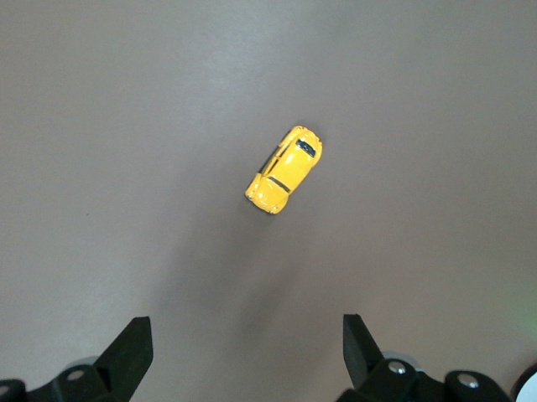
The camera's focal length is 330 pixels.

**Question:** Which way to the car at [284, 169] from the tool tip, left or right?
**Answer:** right

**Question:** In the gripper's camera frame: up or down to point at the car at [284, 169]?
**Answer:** up

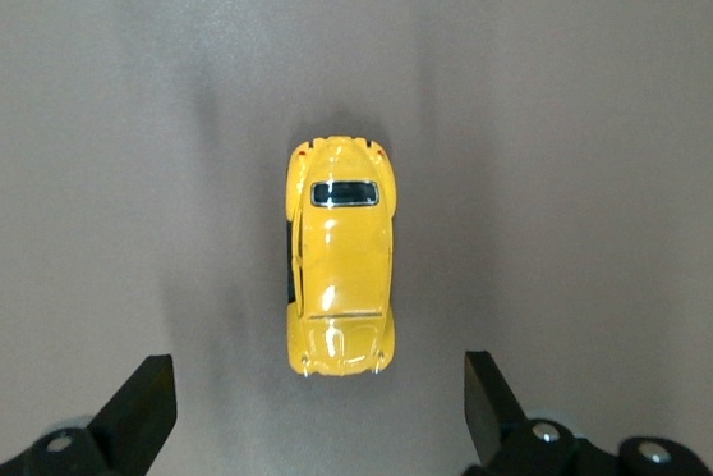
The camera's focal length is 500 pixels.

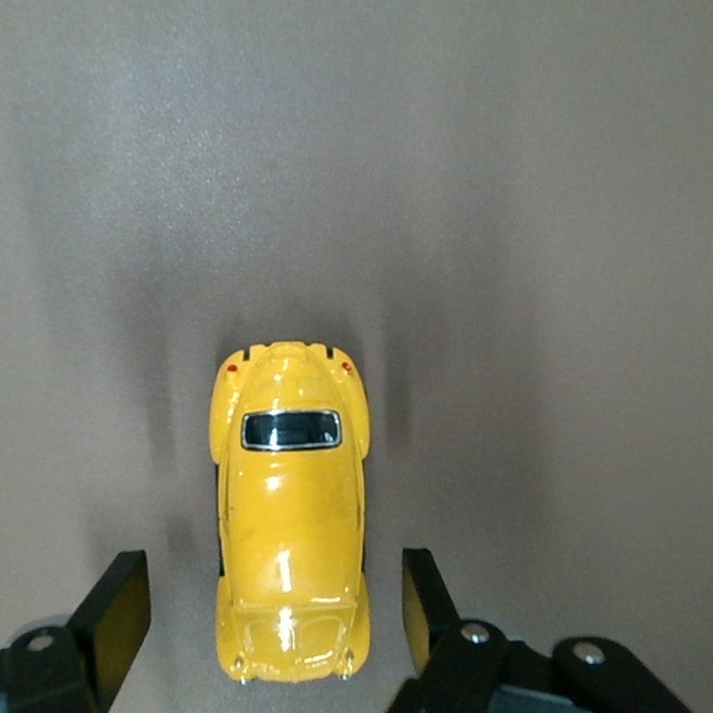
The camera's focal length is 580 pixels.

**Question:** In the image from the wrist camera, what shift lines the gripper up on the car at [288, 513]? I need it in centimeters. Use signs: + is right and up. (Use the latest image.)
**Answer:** (0.4, 1.8)

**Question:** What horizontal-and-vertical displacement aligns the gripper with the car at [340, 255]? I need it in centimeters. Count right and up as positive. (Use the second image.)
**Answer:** (0.6, 2.5)

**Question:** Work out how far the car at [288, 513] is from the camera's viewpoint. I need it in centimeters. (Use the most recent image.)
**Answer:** 15.8

